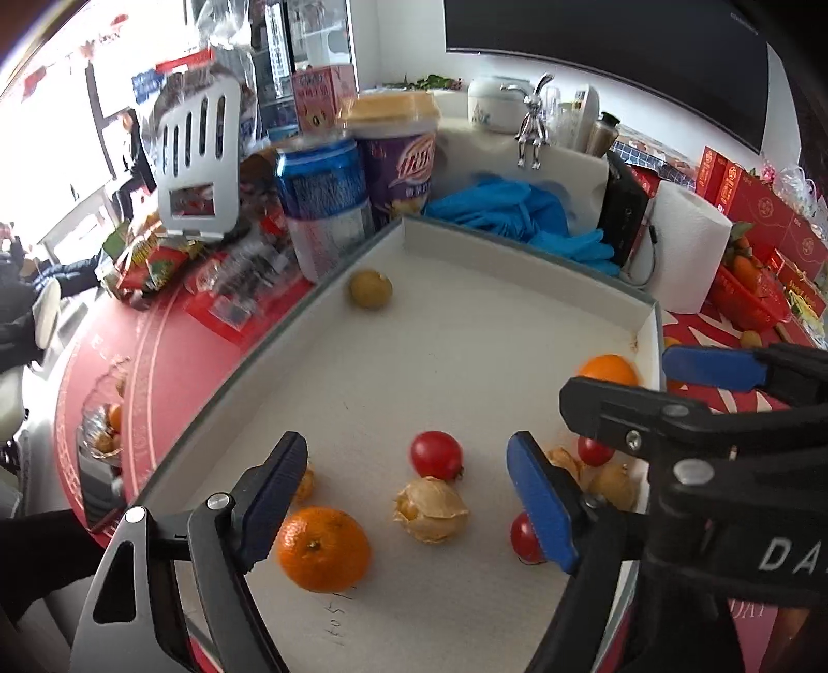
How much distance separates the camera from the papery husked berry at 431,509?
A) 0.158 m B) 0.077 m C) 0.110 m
C

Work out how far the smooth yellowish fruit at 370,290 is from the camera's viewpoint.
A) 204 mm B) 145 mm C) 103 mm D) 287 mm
A

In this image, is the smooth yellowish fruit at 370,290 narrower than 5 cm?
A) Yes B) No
A

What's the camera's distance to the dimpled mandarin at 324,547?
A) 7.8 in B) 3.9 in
B

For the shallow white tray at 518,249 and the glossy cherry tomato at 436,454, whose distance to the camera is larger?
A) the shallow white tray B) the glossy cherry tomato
A

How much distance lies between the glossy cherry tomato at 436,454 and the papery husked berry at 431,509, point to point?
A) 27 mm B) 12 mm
A

